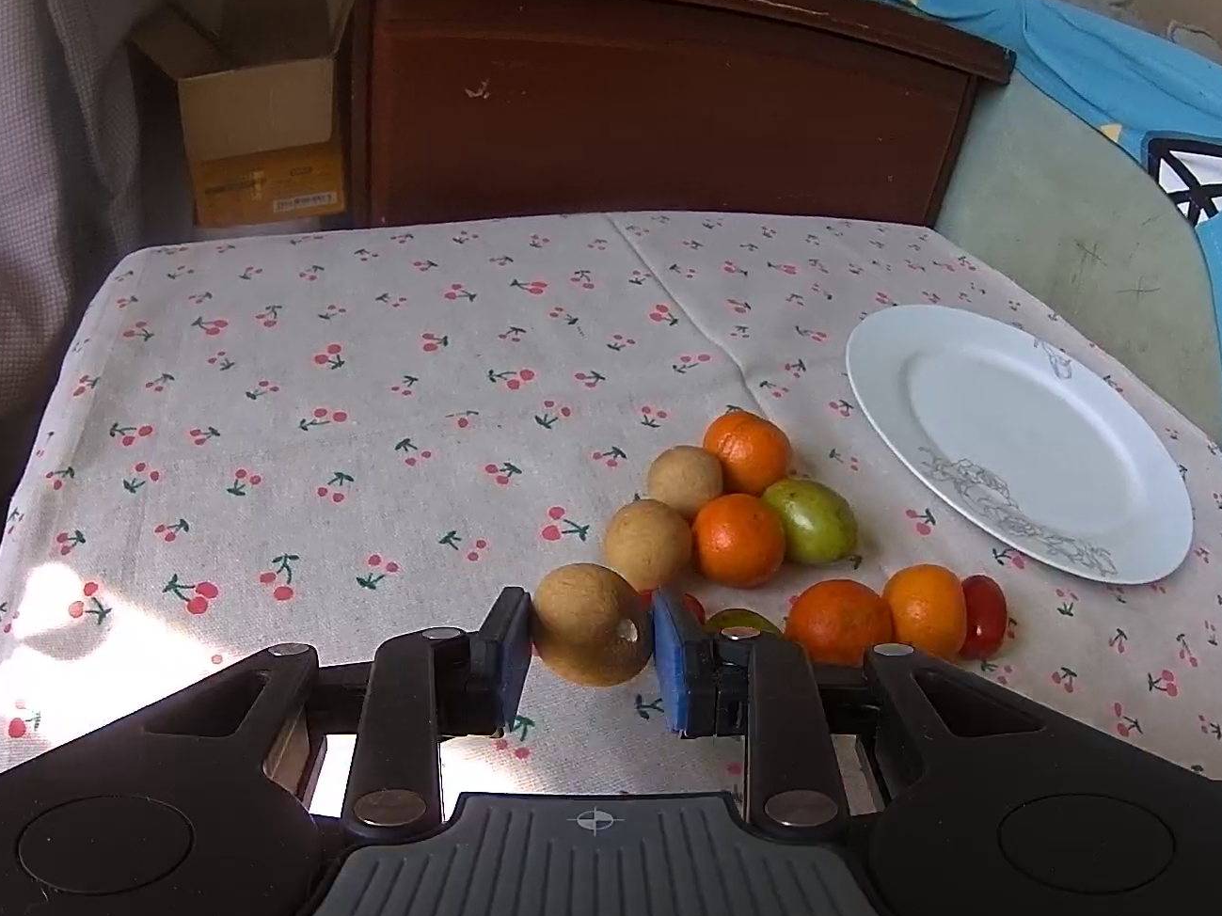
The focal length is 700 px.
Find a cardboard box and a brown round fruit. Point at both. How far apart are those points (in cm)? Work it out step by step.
Cardboard box: at (259, 112), depth: about 43.9 cm
Brown round fruit: at (594, 639), depth: about 13.6 cm
Offset across the image: about 37.7 cm
Depth offset = 43.9 - 13.6 = 30.3 cm
Straight-line distance = sqrt(offset across the image^2 + depth offset^2) = sqrt(37.7^2 + 30.3^2) = 48.4 cm
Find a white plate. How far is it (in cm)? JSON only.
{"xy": [1007, 426], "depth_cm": 30.3}
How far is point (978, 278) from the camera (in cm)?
45.4
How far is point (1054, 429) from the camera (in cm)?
30.9
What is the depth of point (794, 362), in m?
0.316
